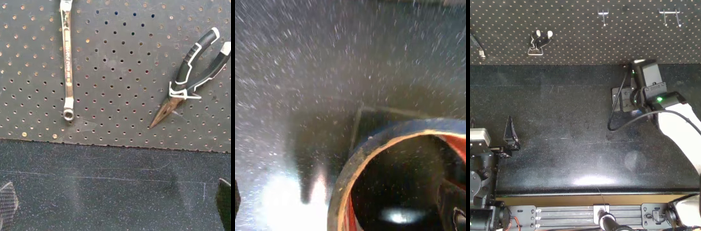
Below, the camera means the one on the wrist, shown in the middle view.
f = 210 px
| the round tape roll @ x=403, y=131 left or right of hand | Right. |
